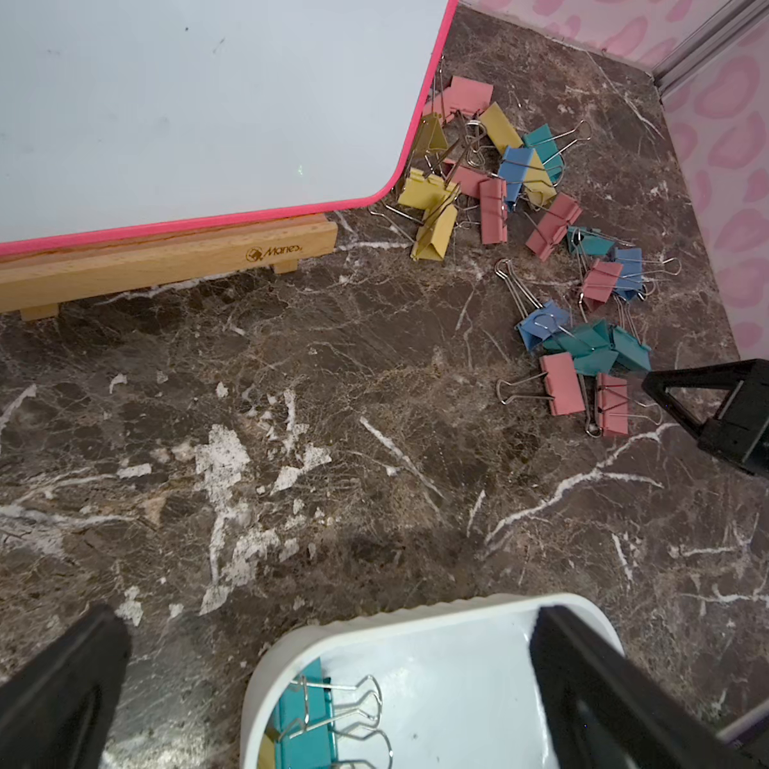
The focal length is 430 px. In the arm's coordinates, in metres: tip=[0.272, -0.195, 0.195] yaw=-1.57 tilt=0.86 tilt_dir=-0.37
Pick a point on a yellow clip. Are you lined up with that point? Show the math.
Yellow clip: pixel (435, 233)
Where the gripper would land, going straight down: (212, 567)
Error right in the picture: about 0.152 m
Error up in the picture: about 0.234 m
Picture right, in the arm's axes = (cos(yaw), sin(yaw)) = (cos(-1.57), sin(-1.57)) = (0.001, -1.000)
Picture up, in the arm's axes = (-sin(yaw), cos(yaw)) = (1.000, 0.001)
Move = error right * picture right + error up * picture up = 0.152 * (0.001, -1.000) + 0.234 * (1.000, 0.001) = (0.234, -0.152) m
New position = tip + move = (0.272, -0.195) + (0.234, -0.152) = (0.506, -0.347) m
Length of the move = sqrt(0.234^2 + (-0.152)^2) = 0.279 m
Lined up (within 0.02 m)? 0.279 >= 0.02, so no
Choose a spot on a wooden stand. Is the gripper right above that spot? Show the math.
Wooden stand: pixel (29, 284)
Where the gripper would land, going straight down: (212, 567)
Error right in the picture: about -0.102 m
Error up in the picture: about 0.121 m
Picture right, in the arm's axes = (cos(yaw), sin(yaw)) = (cos(-1.57), sin(-1.57)) = (0.001, -1.000)
Picture up, in the arm's axes = (-sin(yaw), cos(yaw)) = (1.000, 0.001)
Move = error right * picture right + error up * picture up = -0.102 * (0.001, -1.000) + 0.121 * (1.000, 0.001) = (0.121, 0.102) m
New position = tip + move = (0.272, -0.195) + (0.121, 0.102) = (0.393, -0.093) m
Length of the move = sqrt(0.121^2 + 0.102^2) = 0.158 m
Lined up (within 0.02 m)? 0.158 >= 0.02, so no
